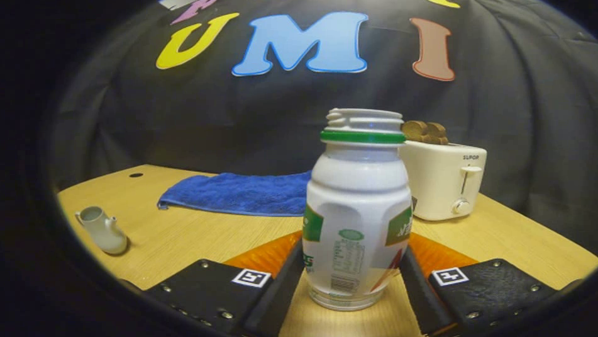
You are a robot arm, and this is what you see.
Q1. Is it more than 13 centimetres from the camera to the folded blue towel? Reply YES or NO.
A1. YES.

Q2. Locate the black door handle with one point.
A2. I don't see the black door handle anywhere in the frame.

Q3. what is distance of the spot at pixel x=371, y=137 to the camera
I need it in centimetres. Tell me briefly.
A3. It's roughly 7.8 centimetres from the lens.

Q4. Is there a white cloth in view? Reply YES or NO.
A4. NO.

